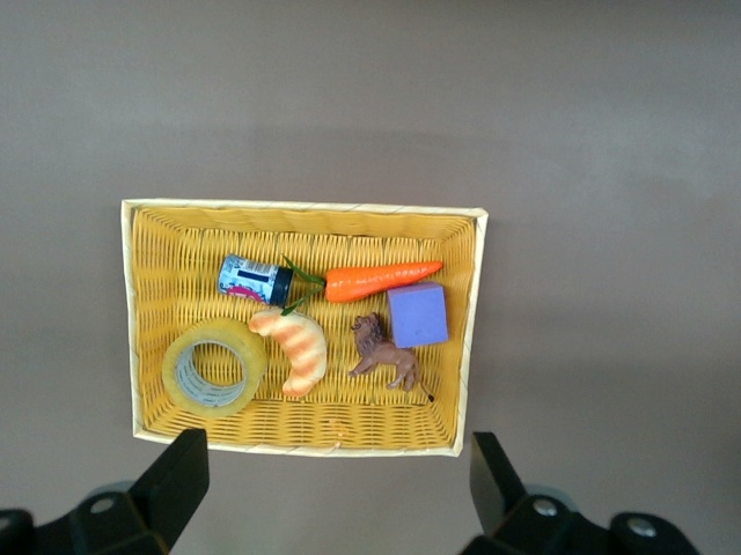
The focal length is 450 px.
forward reach from fingertips to the tape at (202, 398) ... 36 cm
lateral gap from the gripper to the tape at (202, 398) ... 19 cm left
